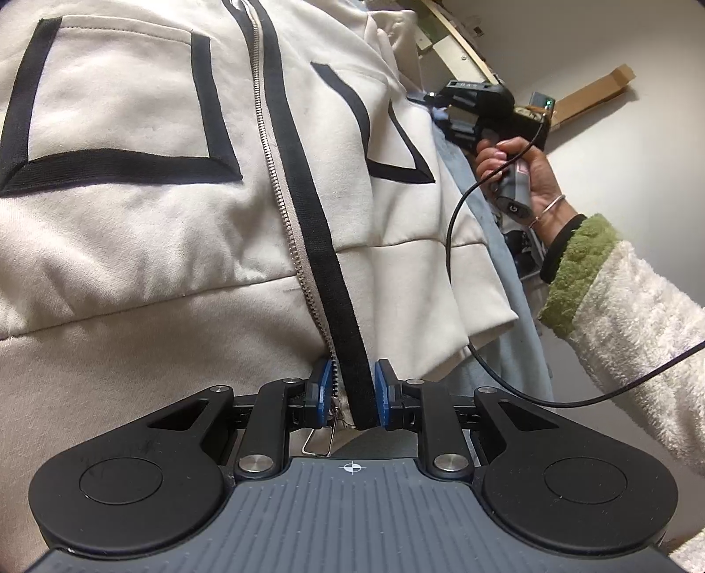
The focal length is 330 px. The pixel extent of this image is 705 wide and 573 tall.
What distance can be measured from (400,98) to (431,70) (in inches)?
41.94

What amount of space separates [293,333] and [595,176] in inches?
61.32

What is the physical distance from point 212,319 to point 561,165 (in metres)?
1.583

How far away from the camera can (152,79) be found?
0.377 ft

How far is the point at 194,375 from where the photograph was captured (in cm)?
10.5

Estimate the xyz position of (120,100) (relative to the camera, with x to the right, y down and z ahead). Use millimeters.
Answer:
(-100, -83, 99)

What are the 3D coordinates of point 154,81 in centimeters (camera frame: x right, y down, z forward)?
(-9.7, -10.2, 11.5)

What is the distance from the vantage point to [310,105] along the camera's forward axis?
0.624ft

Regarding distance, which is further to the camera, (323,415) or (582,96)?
(582,96)

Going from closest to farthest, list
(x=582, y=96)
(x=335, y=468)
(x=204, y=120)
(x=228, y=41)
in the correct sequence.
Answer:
(x=335, y=468) < (x=204, y=120) < (x=228, y=41) < (x=582, y=96)

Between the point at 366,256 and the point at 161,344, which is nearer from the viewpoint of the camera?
the point at 161,344

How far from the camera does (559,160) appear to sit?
120.7cm

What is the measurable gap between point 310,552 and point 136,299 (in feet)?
0.288

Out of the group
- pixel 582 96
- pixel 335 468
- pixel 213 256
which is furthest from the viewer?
pixel 582 96

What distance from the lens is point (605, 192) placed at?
43.30 inches

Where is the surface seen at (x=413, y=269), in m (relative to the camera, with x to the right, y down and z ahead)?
(0.039, -0.015, 0.216)

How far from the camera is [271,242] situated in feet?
0.495

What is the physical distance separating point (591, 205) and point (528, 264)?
43.5 cm

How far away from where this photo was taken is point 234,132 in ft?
0.498

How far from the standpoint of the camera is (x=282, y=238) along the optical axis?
0.155m

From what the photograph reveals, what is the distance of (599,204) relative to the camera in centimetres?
112.9

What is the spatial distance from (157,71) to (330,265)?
0.137m

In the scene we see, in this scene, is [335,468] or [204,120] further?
[204,120]
